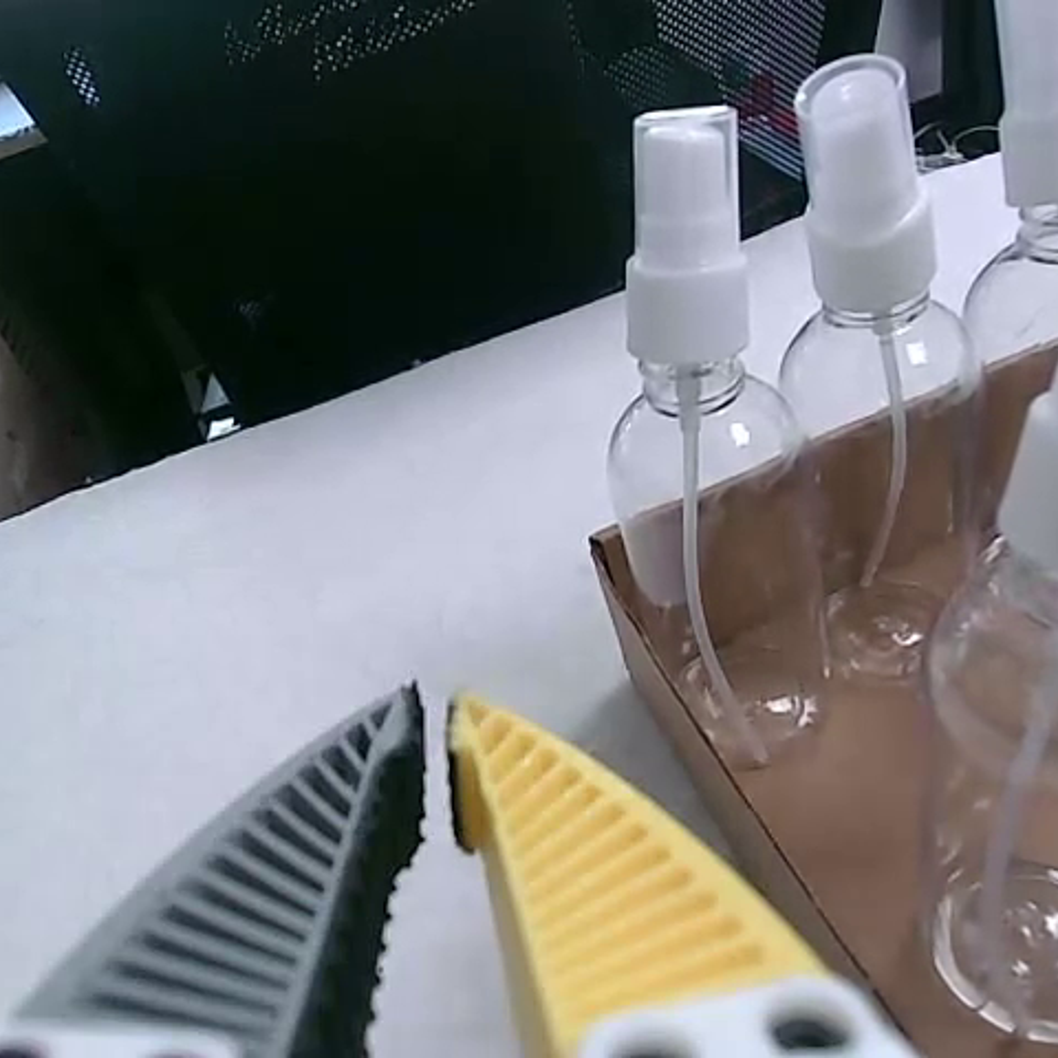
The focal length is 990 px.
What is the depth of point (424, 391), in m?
0.453
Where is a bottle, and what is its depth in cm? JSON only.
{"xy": [882, 353], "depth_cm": 20.1}
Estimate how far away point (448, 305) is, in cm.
62.7
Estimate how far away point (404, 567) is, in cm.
35.2
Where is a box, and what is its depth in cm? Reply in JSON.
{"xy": [821, 825], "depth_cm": 23.2}
